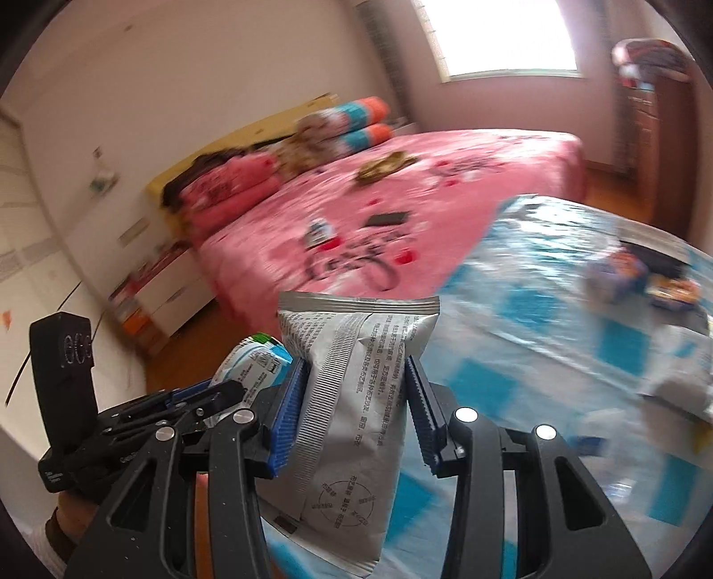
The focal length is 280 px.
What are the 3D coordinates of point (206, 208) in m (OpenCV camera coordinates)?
(-0.898, -0.510, 1.374)

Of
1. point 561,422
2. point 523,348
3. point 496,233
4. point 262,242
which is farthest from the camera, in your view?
point 262,242

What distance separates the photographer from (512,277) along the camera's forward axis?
0.900ft

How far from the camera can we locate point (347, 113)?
5.559 ft

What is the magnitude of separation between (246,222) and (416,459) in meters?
1.46

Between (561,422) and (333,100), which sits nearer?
(561,422)

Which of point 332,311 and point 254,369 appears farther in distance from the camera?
point 254,369

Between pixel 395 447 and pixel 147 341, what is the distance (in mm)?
2063

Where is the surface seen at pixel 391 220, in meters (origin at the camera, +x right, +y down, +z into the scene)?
(0.088, -0.206, 0.733)

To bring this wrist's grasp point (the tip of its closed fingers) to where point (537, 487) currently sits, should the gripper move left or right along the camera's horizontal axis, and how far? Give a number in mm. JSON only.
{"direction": "right", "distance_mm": 44}

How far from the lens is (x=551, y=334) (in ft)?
0.68

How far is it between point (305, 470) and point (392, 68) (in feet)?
10.82

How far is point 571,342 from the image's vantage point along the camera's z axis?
192 millimetres

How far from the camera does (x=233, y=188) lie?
1430 millimetres

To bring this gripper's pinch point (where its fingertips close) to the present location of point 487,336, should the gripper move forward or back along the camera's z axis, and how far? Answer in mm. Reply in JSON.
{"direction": "forward", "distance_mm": 104}

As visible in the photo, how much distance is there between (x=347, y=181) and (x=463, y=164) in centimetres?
55.0

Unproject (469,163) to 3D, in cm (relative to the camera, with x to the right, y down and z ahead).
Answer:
(42.2, -50.8, 91.0)

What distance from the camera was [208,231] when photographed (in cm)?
144.5

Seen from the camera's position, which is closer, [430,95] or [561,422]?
[561,422]

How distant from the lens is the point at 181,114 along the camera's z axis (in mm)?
1426

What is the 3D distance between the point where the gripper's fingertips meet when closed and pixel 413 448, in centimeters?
10.2

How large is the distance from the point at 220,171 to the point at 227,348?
1038mm

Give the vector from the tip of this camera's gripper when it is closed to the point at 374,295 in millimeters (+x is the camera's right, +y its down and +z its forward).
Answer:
(26, -37, 365)

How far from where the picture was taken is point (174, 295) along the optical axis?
4.977 ft

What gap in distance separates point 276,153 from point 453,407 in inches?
80.74

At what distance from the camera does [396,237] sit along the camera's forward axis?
646mm

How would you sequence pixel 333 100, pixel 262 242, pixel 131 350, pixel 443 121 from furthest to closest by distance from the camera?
pixel 443 121
pixel 333 100
pixel 131 350
pixel 262 242
